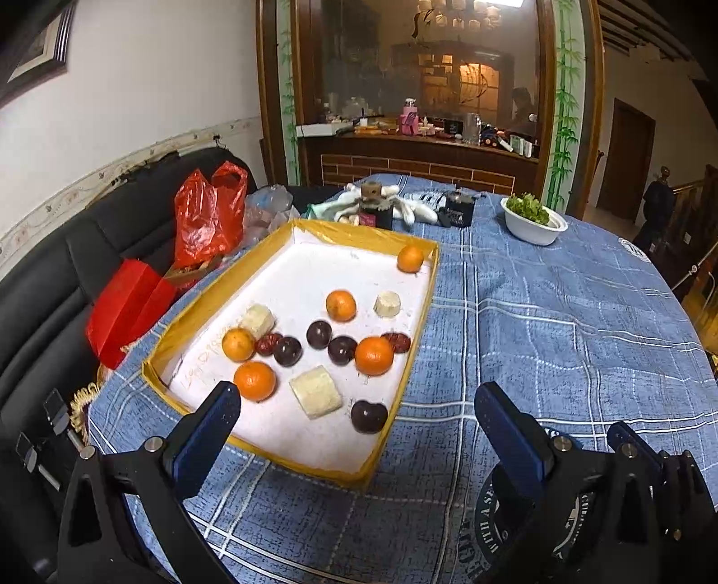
Q1. What's the distance from my viewpoint to the spot at (257, 382)? (Unit: m)
A1. 0.207 m

Q2. Can you estimate how far the blue plaid cloth-covered counter located at (563, 315) is from the spot at (560, 121)? (Unit: m)
A2. 1.244 m

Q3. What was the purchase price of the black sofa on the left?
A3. The purchase price of the sofa cannot be determined from the photo.

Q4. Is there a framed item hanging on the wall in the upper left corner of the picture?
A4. Yes, a framed item hangs on the wall in the upper left corner.

Q5. Let me know the depth of the spot at (232, 331). (Unit: m)
A5. 0.245 m

Q6. distance camera the blue plaid cloth-covered counter located at (563, 315)
(Unit: m)
A6. 0.293 m

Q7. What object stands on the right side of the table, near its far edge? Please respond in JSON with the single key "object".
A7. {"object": "white bowl of leafy greens"}

